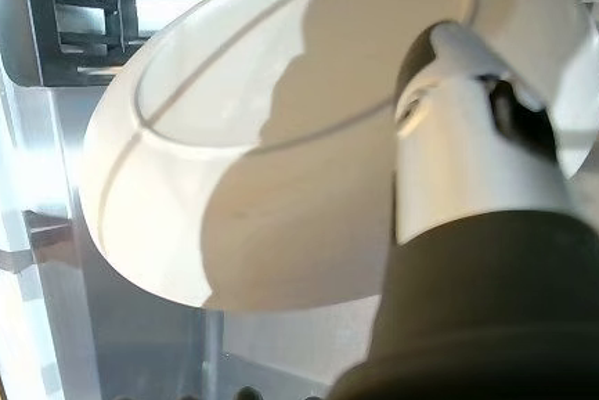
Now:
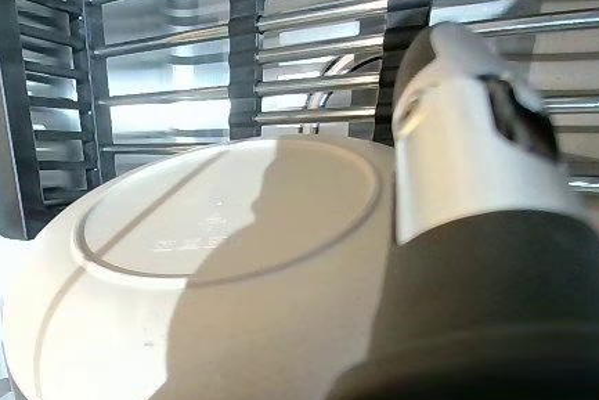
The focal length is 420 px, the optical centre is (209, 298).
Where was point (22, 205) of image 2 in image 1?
[38, 50]
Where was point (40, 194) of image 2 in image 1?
[57, 38]
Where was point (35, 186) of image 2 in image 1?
[50, 25]
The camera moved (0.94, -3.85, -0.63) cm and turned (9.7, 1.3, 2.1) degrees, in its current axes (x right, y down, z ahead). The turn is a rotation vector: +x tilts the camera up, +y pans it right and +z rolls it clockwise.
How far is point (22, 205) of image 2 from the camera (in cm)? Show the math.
Same point in image 1: (38, 50)
Lens distortion: small
With the camera's turn undone = (38, 50) rotated by (-9.7, -1.3, -2.1) degrees = (33, 142)
Disparity in y = 142 − 205 = -63 px
Pixels from centre = 142 − 298 = -156 px
Depth = (focal length × move down − pixels from centre × move ahead) / disparity = (420 × (-3.85) − (-156) × (-0.63)) / (-63) = (-1617 − 98.28) / (-63) = -1715.28 / (-63) = 27.2 cm
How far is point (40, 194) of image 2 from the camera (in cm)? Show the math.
Same point in image 1: (57, 38)
Lens distortion: small
With the camera's turn undone = (57, 38) rotated by (-9.7, -1.3, -2.1) degrees = (52, 131)
Disparity in y = 131 − 194 = -63 px
Pixels from centre = 131 − 298 = -167 px
Depth = (focal length × move down − pixels from centre × move ahead) / disparity = (420 × (-3.85) − (-167) × (-0.63)) / (-63) = (-1617 − 105.21) / (-63) = -1722.21 / (-63) = 27.3 cm
